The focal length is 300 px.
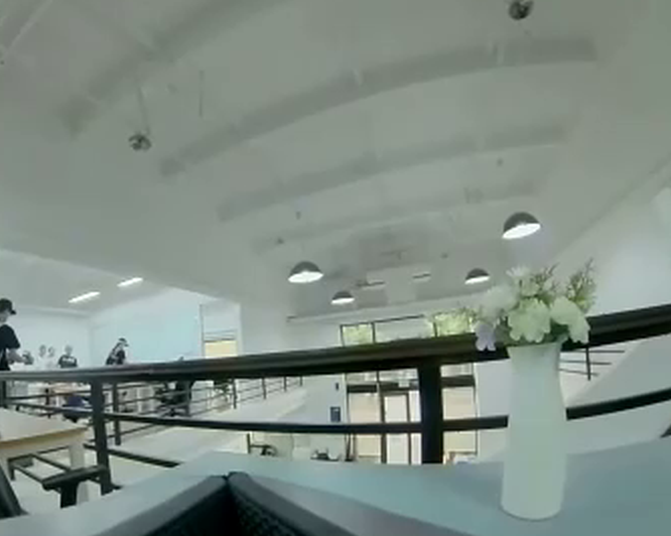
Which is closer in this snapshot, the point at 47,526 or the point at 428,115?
the point at 47,526

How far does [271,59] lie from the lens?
2742mm

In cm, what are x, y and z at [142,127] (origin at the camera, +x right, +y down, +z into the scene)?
(-201.6, -168.2, 288.6)

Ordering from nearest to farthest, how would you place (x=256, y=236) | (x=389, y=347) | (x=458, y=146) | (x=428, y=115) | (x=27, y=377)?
1. (x=389, y=347)
2. (x=27, y=377)
3. (x=428, y=115)
4. (x=458, y=146)
5. (x=256, y=236)

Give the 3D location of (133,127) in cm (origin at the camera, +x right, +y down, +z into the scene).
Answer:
(-208.9, -168.0, 283.1)

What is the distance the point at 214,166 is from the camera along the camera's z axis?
13.116 ft

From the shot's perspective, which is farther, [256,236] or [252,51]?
[256,236]

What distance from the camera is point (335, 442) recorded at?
6.83 metres

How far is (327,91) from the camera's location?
3350 millimetres

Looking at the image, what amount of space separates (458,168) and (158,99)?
4.25m

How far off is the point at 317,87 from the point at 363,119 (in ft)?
2.54

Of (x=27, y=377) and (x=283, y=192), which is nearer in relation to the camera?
(x=27, y=377)

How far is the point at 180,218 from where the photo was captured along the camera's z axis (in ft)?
14.39

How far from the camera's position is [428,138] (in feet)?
14.23

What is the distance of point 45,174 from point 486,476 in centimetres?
402.0

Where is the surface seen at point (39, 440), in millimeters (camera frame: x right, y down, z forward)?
(-1047, 609, 638)

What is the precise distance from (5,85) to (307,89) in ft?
9.75

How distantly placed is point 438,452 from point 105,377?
1338 millimetres

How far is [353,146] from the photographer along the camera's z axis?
4294 mm

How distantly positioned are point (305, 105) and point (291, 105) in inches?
6.23

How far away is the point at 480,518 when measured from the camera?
0.36m

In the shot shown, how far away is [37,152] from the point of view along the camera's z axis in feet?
7.10

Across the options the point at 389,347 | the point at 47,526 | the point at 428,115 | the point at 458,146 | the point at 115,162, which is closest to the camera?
the point at 47,526
